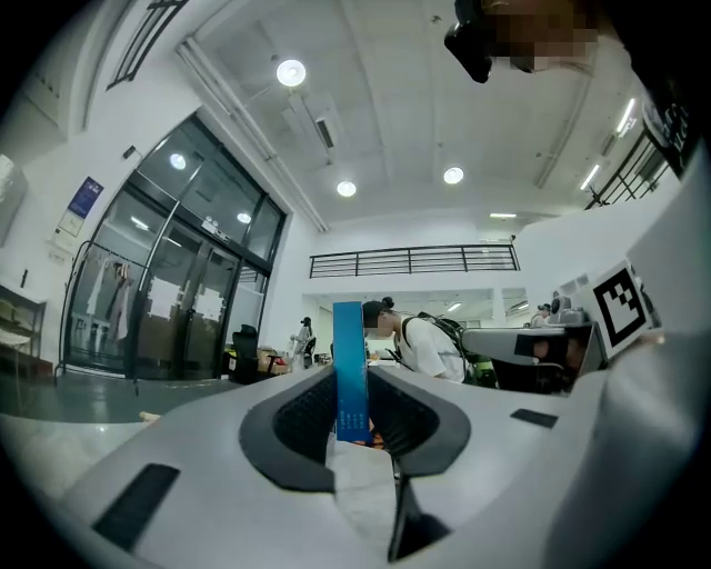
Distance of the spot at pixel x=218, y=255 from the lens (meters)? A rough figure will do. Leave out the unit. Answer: 2.61
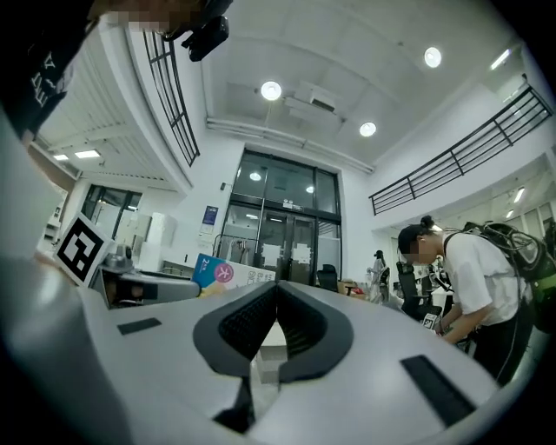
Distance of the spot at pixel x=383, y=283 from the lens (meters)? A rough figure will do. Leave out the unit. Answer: 2.45
